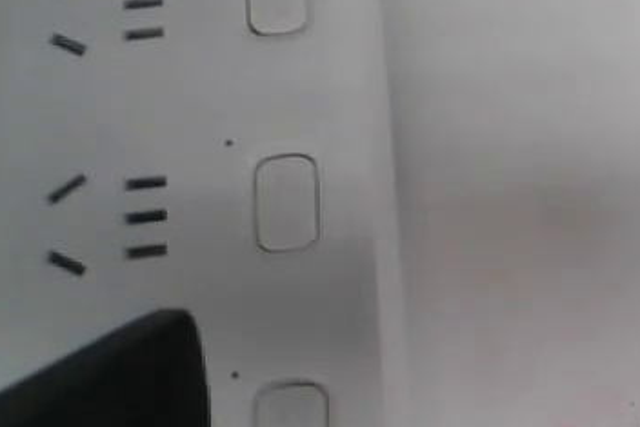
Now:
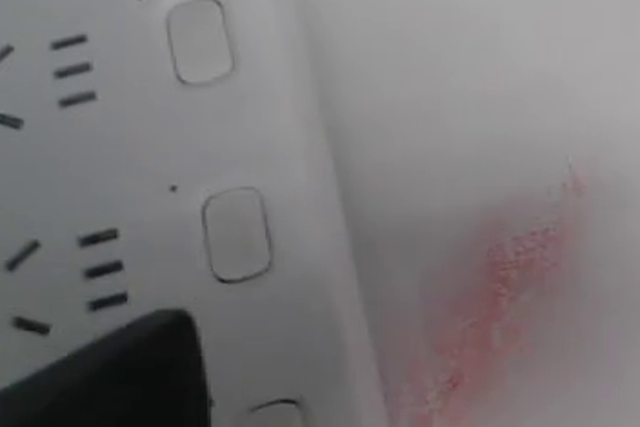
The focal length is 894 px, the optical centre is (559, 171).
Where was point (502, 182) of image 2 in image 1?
[583, 384]
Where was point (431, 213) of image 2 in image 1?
[501, 407]
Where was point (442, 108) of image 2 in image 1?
[529, 287]
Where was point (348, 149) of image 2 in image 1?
[421, 320]
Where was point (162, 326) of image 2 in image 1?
on the gripper
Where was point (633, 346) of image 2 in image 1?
out of view
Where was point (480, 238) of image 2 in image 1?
out of view
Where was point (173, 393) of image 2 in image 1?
on the gripper
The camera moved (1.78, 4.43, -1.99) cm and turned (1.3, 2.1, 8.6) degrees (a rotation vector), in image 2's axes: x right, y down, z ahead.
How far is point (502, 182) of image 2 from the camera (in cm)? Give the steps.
Match in image 1: (583, 384)
Lens distortion: small
Corrected for the turn = (583, 384) rotated by (-1.3, -2.1, -8.6) degrees = (584, 402)
Disparity in y = 402 - 182 = 220 px
Pixels from centre = 402 - 171 = 231 px
Depth = (focal length · move down - pixels from centre · move ahead) / disparity = (894 · 4.43 - 231 · (-1.99)) / 220 = (3960.42 - (-459.69)) / 220 = 4420.11 / 220 = 20.1 cm
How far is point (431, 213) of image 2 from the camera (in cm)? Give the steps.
Match in image 1: (501, 407)
Lens distortion: small
Corrected for the turn = (501, 407) rotated by (-1.3, -2.1, -8.6) degrees = (505, 438)
Disparity in y = 438 - 213 = 225 px
Pixels from centre = 438 - 171 = 267 px
Depth = (focal length · move down - pixels from centre · move ahead) / disparity = (894 · 4.43 - 267 · (-1.99)) / 225 = (3960.42 - (-531.33)) / 225 = 4491.75 / 225 = 20.0 cm
